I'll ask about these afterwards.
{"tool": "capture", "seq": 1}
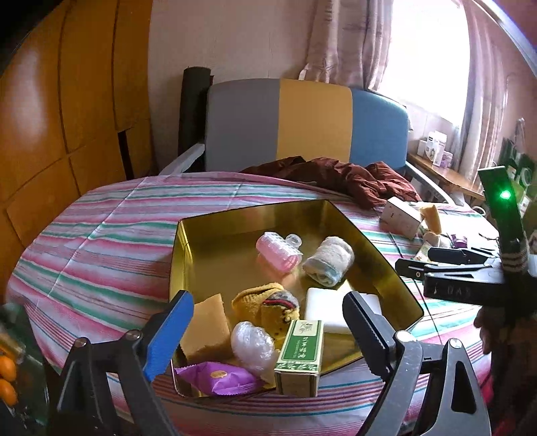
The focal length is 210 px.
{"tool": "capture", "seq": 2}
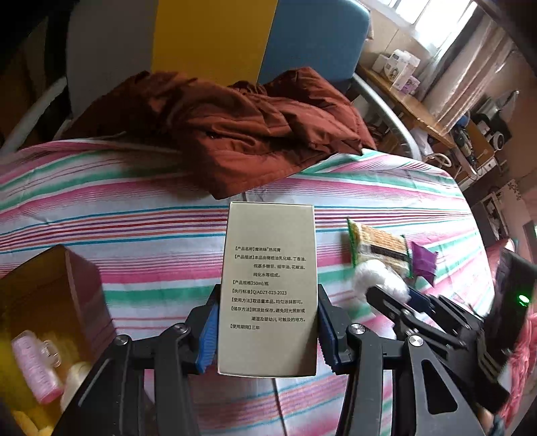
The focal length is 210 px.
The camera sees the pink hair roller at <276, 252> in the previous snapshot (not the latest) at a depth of 29.4 cm.
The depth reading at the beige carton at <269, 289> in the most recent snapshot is 10.3 cm.
